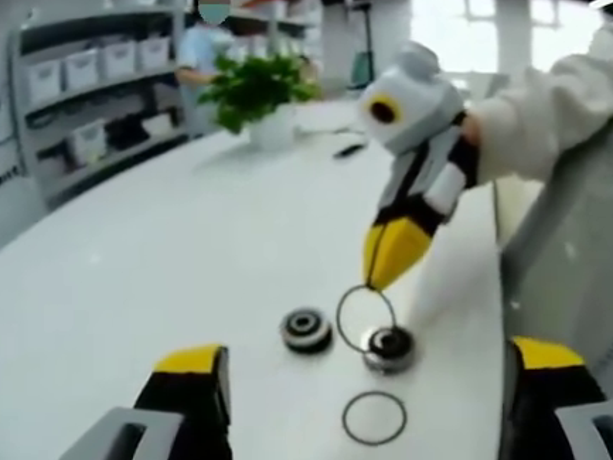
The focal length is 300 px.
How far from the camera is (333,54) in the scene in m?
4.622

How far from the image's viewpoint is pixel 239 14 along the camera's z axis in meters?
2.562

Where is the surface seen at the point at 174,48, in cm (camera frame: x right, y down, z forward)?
(-117.4, -144.5, 201.5)

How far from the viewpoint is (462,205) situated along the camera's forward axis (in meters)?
0.409

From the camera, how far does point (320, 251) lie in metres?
0.372

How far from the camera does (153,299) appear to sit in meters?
0.330

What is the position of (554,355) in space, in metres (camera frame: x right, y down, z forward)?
(0.083, 0.048, 0.072)

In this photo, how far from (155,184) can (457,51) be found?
191.93 inches

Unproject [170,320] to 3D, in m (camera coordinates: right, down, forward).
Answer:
(-0.151, 0.098, 0.296)

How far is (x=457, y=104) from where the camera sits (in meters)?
0.202

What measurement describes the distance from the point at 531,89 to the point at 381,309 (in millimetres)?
260

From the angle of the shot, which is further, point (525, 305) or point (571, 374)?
point (525, 305)

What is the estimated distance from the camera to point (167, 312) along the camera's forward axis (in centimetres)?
30.8

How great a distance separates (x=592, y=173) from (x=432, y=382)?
0.778 ft

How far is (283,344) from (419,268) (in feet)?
0.543

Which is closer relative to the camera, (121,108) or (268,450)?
(268,450)

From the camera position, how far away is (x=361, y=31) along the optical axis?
404.6 centimetres

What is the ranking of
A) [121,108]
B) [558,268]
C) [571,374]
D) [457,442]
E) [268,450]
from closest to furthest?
[571,374]
[457,442]
[268,450]
[558,268]
[121,108]

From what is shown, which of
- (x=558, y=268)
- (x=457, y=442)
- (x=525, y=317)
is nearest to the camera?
(x=457, y=442)

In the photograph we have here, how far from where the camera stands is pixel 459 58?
3.769 metres

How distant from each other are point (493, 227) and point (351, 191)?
24.6 cm

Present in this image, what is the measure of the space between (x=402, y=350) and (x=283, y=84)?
0.744 meters

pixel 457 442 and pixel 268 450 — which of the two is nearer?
pixel 457 442
